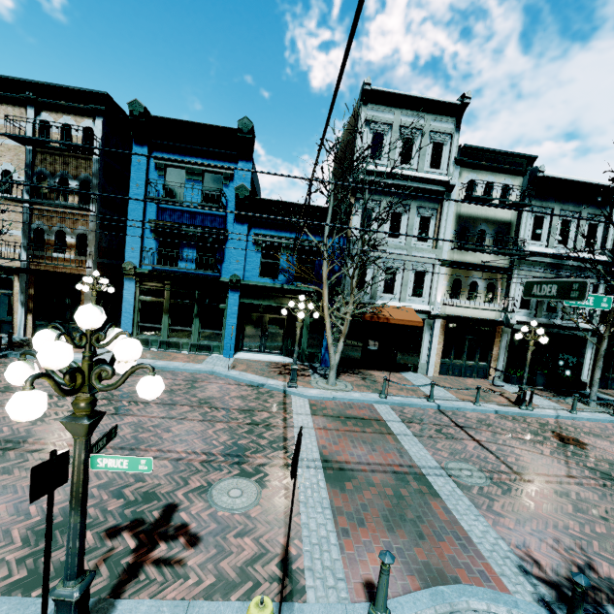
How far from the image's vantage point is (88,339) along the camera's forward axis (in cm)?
298

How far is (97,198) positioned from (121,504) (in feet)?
47.6

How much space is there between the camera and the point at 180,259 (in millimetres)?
14158

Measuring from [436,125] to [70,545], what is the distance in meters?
19.6

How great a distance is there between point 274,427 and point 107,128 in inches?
646

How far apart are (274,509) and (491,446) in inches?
284

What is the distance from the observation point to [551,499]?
23.4 ft

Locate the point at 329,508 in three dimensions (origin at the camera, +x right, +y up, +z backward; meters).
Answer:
(0.43, -3.92, -6.02)

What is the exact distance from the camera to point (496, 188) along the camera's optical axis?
16653 mm

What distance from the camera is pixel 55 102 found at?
14.5 metres

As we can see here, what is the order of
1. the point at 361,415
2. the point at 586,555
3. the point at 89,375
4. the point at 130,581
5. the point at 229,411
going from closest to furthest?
the point at 89,375 < the point at 130,581 < the point at 586,555 < the point at 229,411 < the point at 361,415

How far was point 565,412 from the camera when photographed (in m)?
13.1

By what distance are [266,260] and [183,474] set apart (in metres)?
11.1

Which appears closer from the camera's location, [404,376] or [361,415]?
[361,415]

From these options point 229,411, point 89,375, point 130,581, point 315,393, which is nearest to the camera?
point 89,375

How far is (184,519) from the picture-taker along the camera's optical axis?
5.38 metres

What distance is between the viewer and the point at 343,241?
622 inches

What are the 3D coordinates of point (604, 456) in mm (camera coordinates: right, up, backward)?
(9318, -4680, -9655)

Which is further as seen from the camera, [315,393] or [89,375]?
[315,393]

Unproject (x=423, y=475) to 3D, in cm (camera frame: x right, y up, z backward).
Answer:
(282, -409, -749)

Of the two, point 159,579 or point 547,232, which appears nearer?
point 159,579

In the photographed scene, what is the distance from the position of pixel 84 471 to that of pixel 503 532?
7143mm

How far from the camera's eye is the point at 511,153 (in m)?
16.2
